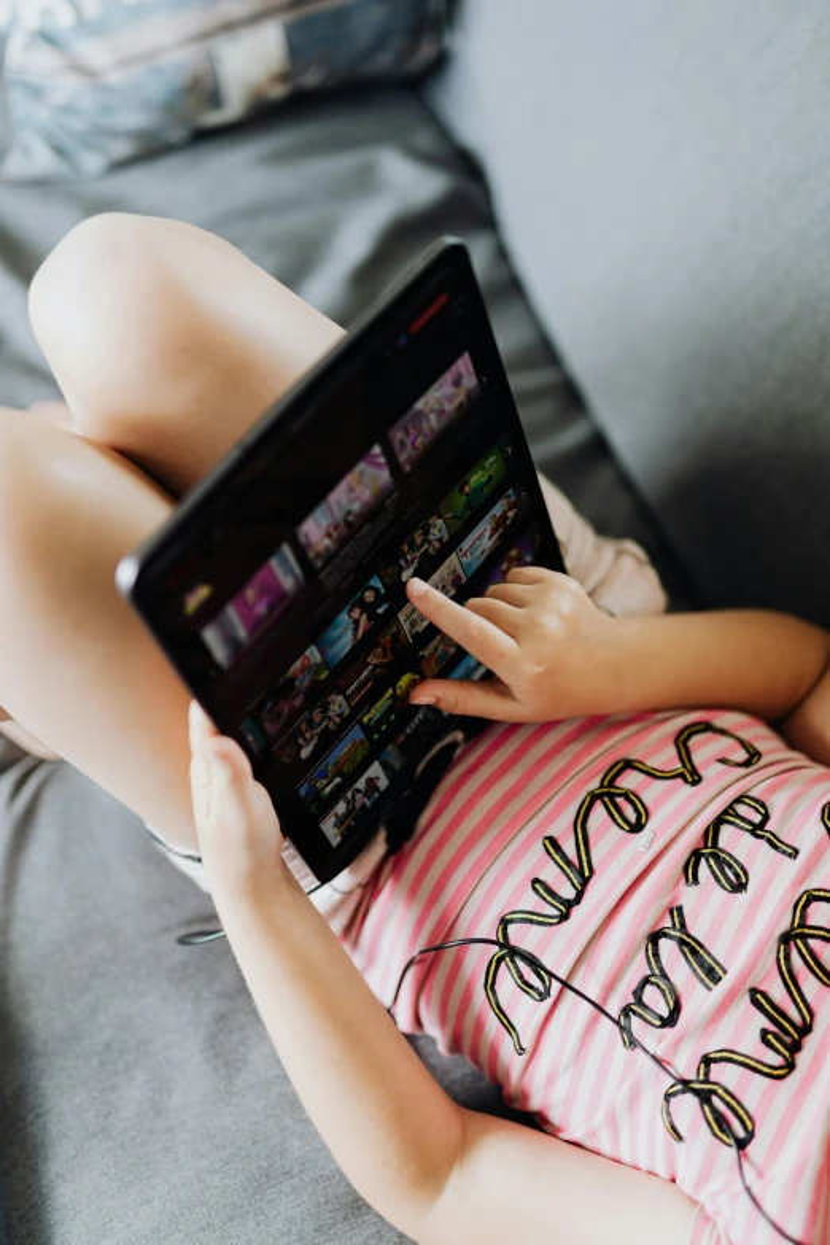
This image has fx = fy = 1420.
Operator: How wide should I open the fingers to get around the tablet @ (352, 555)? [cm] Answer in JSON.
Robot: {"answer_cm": 17.3}
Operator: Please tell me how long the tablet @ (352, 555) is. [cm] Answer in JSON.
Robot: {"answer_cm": 28.0}
